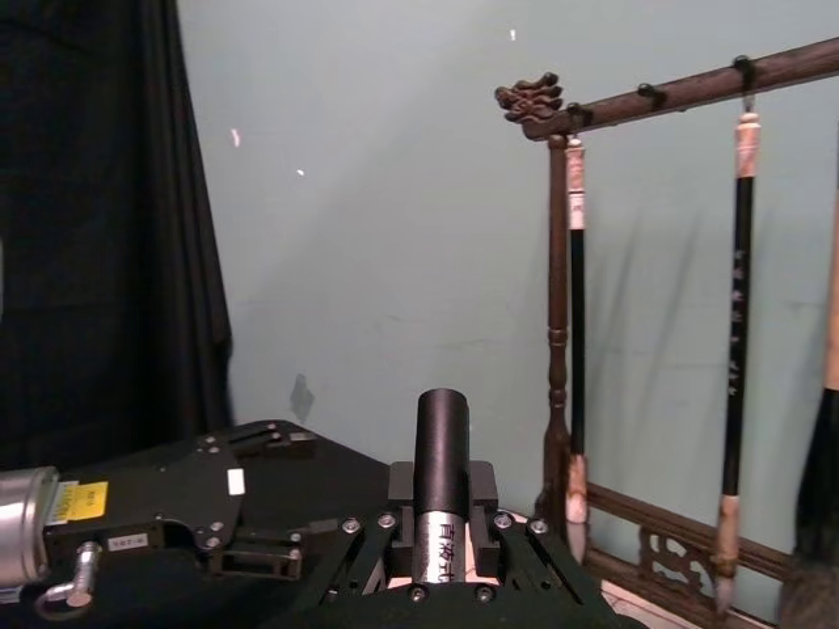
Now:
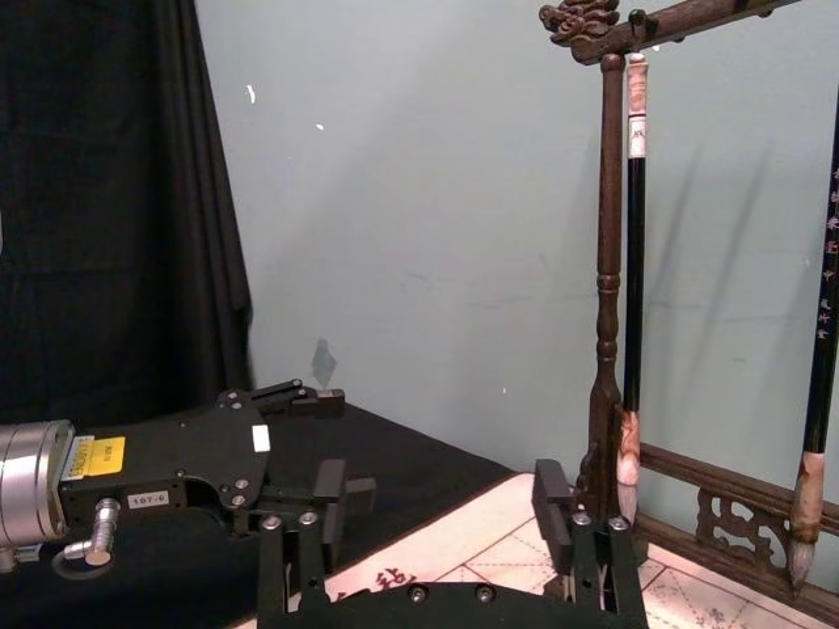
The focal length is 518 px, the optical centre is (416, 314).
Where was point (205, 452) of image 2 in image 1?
[183, 496]
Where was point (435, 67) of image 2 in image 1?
[408, 124]
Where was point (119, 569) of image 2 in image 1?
[99, 606]
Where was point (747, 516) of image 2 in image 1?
[681, 552]
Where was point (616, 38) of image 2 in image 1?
[559, 122]
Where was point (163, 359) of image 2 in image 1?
[142, 393]
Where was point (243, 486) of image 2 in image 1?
[218, 528]
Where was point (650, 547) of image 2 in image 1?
[603, 582]
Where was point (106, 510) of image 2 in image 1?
[88, 553]
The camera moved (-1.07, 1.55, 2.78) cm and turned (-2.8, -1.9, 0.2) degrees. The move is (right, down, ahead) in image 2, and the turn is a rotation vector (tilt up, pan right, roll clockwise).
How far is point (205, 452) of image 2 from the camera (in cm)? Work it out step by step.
Same point in image 1: (183, 496)
Lens distortion: small
With the camera's turn undone = (183, 496) rotated by (2.8, 1.9, -0.2) degrees = (207, 466)
Parallax in y = 466 − 452 = 14 px
Pixels from centre = 466 − 314 = 152 px
Depth = (focal length × move down − pixels from centre × move ahead) / parallax = (518 × 1.55 − 152 × 2.78) / 14 = (802.9 − 422.56) / 14 = 380.34 / 14 = 27.2 cm
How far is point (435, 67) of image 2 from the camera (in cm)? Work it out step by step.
Same point in image 1: (408, 124)
Lens distortion: small
With the camera's turn undone = (408, 124) rotated by (2.8, 1.9, -0.2) degrees = (424, 95)
Parallax in y = 95 − 67 = 28 px
Pixels from centre = 95 − 314 = -219 px
Depth = (focal length × move down − pixels from centre × move ahead) / parallax = (518 × 1.55 − (-219) × 2.78) / 28 = (802.9 − (-608.82)) / 28 = 1411.72 / 28 = 50.4 cm
